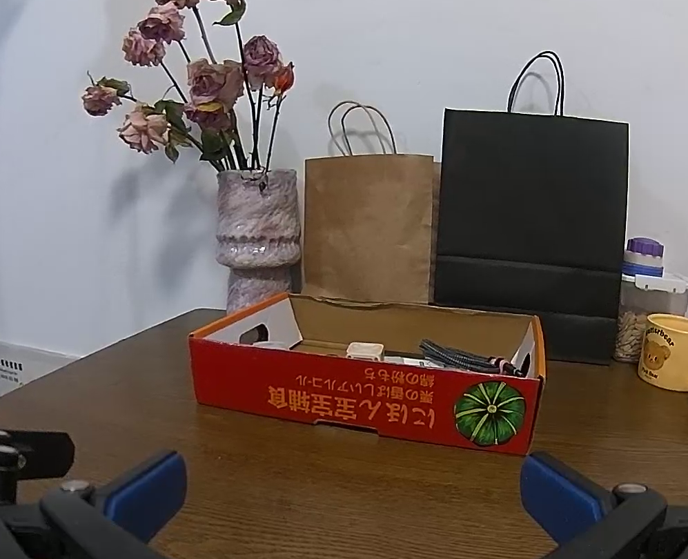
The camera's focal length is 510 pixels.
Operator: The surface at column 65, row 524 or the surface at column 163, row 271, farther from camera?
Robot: The surface at column 163, row 271.
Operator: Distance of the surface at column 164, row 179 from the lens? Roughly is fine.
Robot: 94 cm.
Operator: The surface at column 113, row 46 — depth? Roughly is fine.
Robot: 93 cm.
